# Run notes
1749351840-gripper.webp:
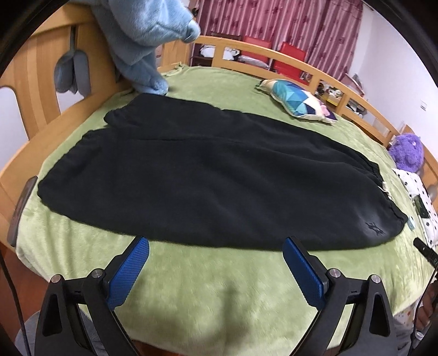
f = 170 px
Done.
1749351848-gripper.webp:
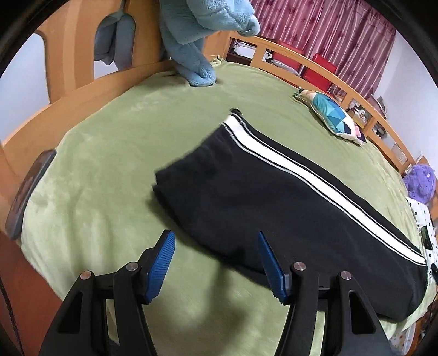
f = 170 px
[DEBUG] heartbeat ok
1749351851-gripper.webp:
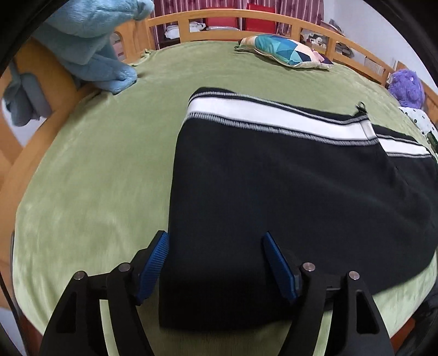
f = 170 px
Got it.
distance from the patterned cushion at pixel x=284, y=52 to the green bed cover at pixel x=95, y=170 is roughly 62.5 centimetres
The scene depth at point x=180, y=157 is 14.5 centimetres.
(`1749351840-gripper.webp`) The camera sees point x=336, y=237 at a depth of 23.2 centimetres.
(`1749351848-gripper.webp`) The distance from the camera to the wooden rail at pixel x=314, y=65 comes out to 67.7 centimetres.
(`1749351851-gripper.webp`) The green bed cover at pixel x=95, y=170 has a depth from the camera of 18.2 centimetres.
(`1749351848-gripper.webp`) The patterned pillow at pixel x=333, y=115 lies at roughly 51.7 centimetres from the camera.
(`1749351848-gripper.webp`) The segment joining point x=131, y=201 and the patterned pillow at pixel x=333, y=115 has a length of 74.3 centimetres.
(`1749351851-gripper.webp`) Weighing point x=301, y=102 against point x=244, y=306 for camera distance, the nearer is point x=244, y=306.
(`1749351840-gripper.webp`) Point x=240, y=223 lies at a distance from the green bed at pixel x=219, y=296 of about 10.0 centimetres.
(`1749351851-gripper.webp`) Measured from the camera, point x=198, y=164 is 13.8 centimetres away.
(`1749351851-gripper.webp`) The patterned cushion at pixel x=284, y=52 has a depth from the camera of 39.3 centimetres.
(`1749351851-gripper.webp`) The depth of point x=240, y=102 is 18.0 centimetres.
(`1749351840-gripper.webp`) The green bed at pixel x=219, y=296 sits 16.0 centimetres from the camera.
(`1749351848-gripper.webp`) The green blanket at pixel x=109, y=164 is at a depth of 17.9 centimetres.
